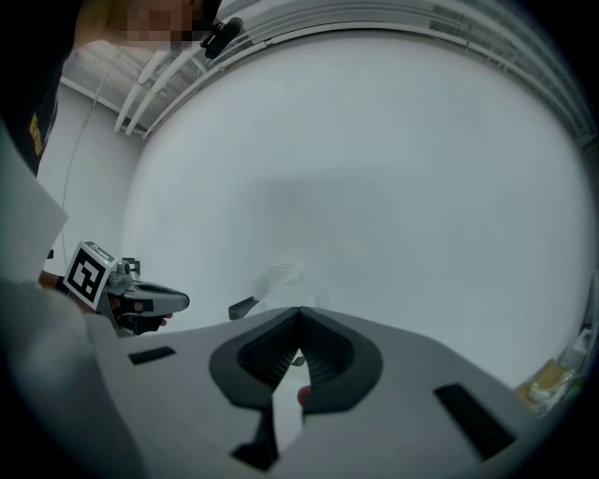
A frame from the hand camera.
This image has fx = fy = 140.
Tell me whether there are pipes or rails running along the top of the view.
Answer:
Yes, light-coloured pipes or rails run along the top.
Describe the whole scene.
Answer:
A fisheye view looks out over a grey gripper with dark ribbed jaws toward a large, plain white surface. On the left, a person is partly visible near a second handheld device carrying a black-and-white square marker. White pipes or rails run along the top, and a yellowish item sits near the lower right edge.
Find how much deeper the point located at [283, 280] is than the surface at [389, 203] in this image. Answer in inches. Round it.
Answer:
about 2 inches
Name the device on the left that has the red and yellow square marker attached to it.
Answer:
The marker is black and white; it's on a handheld gripper-like device.
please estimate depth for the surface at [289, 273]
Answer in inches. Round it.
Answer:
about 12 inches
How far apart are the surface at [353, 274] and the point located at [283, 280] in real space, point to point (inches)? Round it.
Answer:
about 6 inches
